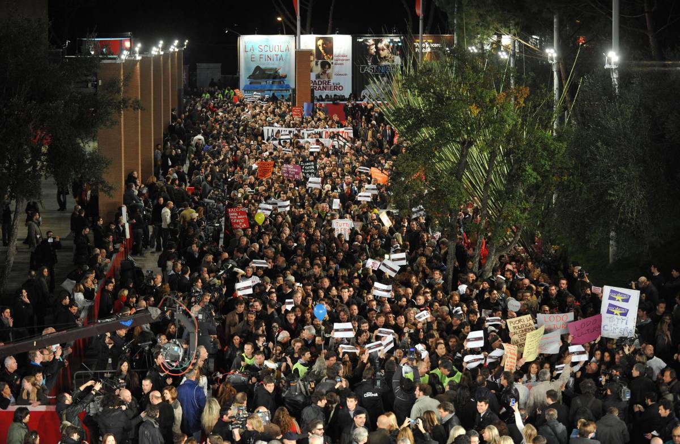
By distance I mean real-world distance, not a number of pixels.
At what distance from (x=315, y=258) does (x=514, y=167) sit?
16.7 feet

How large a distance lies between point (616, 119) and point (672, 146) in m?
1.31

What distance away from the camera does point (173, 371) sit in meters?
13.7

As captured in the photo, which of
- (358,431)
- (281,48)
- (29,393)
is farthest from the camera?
(281,48)

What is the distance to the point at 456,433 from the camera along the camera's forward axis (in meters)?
11.0

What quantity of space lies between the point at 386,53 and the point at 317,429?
4628 cm

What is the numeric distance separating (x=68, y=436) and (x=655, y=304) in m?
11.2

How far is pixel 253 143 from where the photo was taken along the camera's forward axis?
1359 inches

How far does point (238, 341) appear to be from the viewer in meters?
14.8

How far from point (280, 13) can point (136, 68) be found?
42.6 metres

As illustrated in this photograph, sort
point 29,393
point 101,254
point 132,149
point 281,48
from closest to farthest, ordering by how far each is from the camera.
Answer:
point 29,393 < point 101,254 < point 132,149 < point 281,48

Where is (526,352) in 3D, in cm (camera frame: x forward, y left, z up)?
(1452, -277, -194)

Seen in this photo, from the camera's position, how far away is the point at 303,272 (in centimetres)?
1930

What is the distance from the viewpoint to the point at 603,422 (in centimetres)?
1209

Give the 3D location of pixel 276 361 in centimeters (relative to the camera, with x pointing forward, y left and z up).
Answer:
(1412, 91, -201)

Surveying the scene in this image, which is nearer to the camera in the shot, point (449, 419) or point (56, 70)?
point (449, 419)

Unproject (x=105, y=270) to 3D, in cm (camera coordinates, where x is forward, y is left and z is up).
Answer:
(1950, 469, -96)

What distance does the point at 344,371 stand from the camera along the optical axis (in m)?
13.8

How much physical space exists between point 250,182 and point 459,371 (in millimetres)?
14483

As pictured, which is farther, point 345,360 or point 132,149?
point 132,149

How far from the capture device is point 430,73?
21.4m

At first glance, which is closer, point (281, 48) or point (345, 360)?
point (345, 360)

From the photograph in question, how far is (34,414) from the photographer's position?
12641 millimetres
